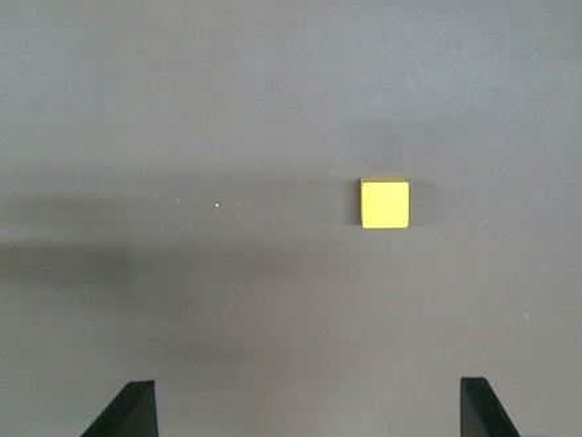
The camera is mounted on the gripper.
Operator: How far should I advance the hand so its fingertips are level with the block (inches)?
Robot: Close to 15.4 inches.
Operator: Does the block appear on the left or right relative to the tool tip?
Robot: That's right.
